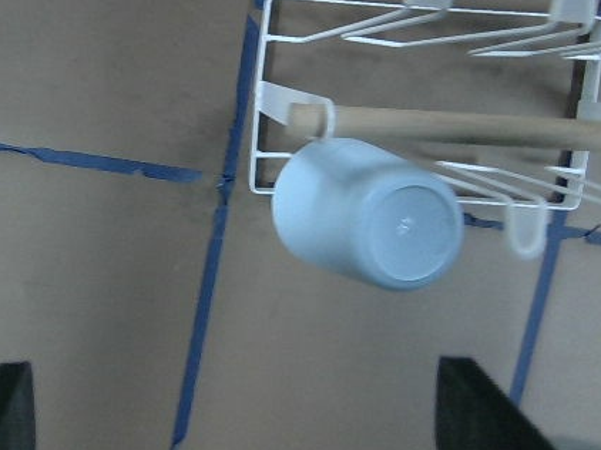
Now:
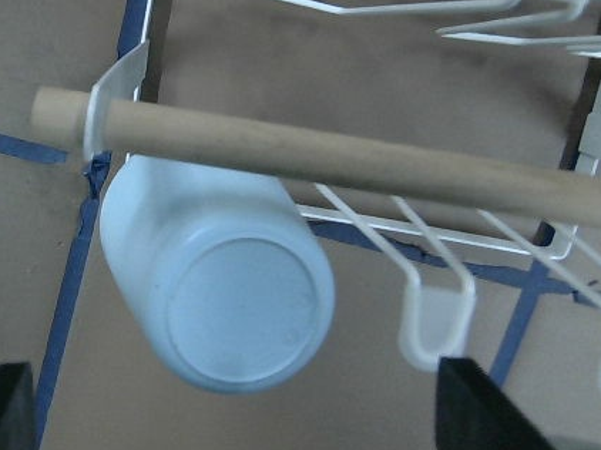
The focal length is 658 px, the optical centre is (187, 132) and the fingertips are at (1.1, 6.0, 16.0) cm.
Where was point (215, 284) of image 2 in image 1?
[392, 218]
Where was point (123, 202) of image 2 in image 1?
[297, 186]
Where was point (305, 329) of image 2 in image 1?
[447, 243]
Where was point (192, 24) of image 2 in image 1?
[290, 65]
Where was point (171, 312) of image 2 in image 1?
[368, 239]
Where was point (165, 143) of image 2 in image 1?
[371, 128]
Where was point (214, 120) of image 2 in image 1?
[397, 112]
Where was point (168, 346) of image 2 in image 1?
[369, 261]
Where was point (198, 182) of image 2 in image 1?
[361, 160]
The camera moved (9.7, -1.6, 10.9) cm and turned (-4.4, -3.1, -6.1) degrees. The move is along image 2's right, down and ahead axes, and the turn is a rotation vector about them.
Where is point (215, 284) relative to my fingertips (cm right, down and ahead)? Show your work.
In image 1: (392, 218)
Lens distortion: small
Without the rotation = (392, 218) rotated by (4.4, 3.1, 6.1) degrees = (422, 192)
Parallax in x = 422 − 215 = 207 px
Pixels from centre = 422 − 187 = 235 px
Depth = (focal length × move right − pixels from centre × move ahead) / parallax = (658 × 9.7 − 235 × 10.9) / 207 = (6382.6 − 2561.5) / 207 = 3821.1 / 207 = 18.5 cm
Right of the camera = (x − centre x) × depth / focal length = (215 − 187) × 18.5 / 658 = 0.8 cm
Down from the camera = (y − centre y) × depth / focal length = (284 − 132) × 18.5 / 658 = 4.3 cm
From the fingertips = (right, down, depth) − fingertips = (0.8, 4.3, 18.5) − (1.1, 6.0, 16.0) = (-0.3, -1.7, 2.5) cm
Between the fingers? no
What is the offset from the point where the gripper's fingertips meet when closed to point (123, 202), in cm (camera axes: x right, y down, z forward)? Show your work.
In image 1: (297, 186)
Lens distortion: small
Without the rotation = (297, 186) rotated by (4.4, 3.1, 6.1) degrees = (330, 149)
Parallax in x = 330 − 123 = 207 px
Pixels from centre = 330 − 187 = 143 px
Depth = (focal length × move right − pixels from centre × move ahead) / parallax = (658 × 9.7 − 143 × 10.9) / 207 = (6382.6 − 1558.7) / 207 = 4823.9 / 207 = 23.3 cm
Right of the camera = (x − centre x) × depth / focal length = (123 − 187) × 23.3 / 658 = -2.3 cm
Down from the camera = (y − centre y) × depth / focal length = (202 − 132) × 23.3 / 658 = 2.5 cm
From the fingertips = (right, down, depth) − fingertips = (-2.3, 2.5, 23.3) − (1.1, 6.0, 16.0) = (-3.4, -3.5, 7.3) cm
Between the fingers? no
